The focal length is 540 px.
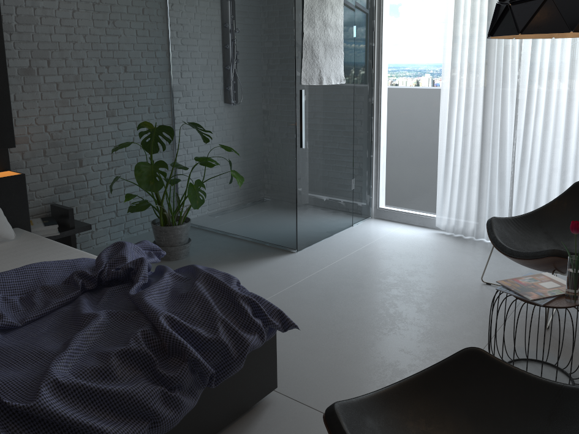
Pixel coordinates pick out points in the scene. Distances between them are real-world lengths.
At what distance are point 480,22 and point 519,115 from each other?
2.57ft

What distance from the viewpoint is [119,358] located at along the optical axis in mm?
1778

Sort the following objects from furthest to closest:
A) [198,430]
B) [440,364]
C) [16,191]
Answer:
[16,191], [198,430], [440,364]

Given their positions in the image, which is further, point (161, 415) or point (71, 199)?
point (71, 199)

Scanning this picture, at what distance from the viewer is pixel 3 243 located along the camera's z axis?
324 cm

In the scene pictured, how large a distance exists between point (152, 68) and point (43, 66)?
0.99m

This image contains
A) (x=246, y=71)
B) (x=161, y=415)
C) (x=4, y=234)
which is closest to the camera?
(x=161, y=415)

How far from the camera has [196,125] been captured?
156 inches

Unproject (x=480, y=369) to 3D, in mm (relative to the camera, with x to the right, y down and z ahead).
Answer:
(667, 529, 1951)

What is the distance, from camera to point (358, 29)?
451 centimetres

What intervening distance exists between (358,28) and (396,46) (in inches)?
16.5

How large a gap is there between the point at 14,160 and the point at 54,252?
112 cm

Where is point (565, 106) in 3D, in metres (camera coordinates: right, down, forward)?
(2.03, -0.81, 3.92)

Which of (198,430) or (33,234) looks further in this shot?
(33,234)

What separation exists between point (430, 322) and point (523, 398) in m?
1.34

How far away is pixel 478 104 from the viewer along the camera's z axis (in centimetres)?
428

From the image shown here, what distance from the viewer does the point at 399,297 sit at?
3493 millimetres

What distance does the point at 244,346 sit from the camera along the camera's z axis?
2.02 metres

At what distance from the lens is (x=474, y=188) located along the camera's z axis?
14.7 feet

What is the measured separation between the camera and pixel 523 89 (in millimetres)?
4060

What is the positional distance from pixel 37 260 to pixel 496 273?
2.96 meters

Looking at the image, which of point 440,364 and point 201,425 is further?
point 201,425

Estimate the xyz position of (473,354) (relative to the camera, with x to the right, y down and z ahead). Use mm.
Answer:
(653, 487, 1982)
